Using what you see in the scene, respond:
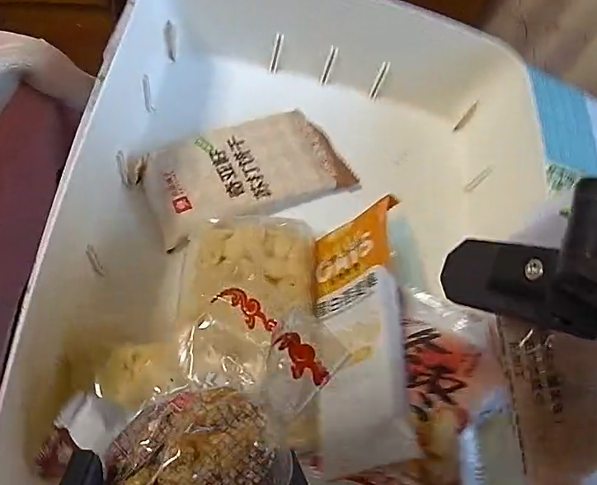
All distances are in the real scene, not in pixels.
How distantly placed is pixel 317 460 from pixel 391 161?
0.684 feet

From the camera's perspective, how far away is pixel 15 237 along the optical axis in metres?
0.47

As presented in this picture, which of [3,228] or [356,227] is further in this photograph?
[3,228]

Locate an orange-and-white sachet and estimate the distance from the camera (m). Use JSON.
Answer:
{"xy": [352, 257], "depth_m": 0.229}

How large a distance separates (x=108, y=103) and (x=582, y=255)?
8.23 inches

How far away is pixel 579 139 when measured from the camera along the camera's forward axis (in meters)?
0.41

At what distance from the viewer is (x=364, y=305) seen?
0.696 ft

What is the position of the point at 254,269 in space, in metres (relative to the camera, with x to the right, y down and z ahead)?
(-0.020, 0.012, 0.229)

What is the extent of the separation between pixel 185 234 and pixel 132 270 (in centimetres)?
3.5

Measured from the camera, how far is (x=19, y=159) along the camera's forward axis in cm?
45.7

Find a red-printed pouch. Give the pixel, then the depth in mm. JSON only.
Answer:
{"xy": [434, 389], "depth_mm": 193}

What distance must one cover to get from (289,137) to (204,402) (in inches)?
8.96

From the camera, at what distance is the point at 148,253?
269mm

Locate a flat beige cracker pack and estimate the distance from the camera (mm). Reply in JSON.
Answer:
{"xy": [245, 175], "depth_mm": 290}

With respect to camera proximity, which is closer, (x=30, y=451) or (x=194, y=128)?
(x=30, y=451)

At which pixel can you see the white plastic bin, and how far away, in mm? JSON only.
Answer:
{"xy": [55, 274], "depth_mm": 193}

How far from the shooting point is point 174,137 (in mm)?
304

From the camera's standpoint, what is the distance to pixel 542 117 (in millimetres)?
403

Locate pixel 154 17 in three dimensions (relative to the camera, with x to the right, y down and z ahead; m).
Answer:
(-0.078, -0.139, 0.278)

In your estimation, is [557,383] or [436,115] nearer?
[557,383]

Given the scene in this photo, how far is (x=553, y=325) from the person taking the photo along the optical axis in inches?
4.69
